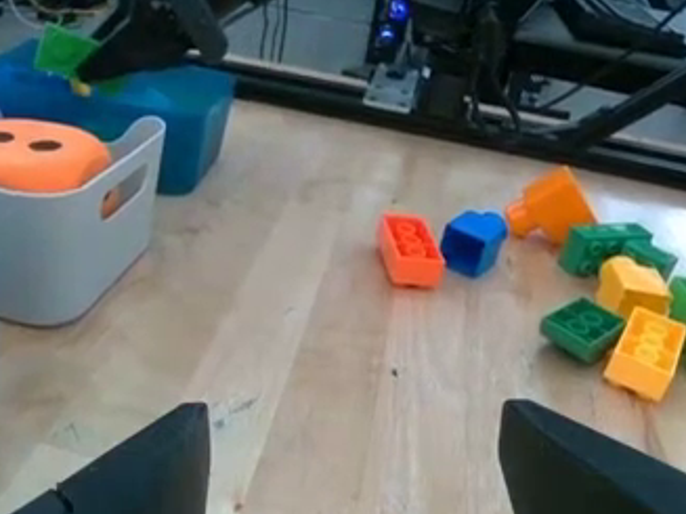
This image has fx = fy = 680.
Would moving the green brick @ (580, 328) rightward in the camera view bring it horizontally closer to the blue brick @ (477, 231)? no
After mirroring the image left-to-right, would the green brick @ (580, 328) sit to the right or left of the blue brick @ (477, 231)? left
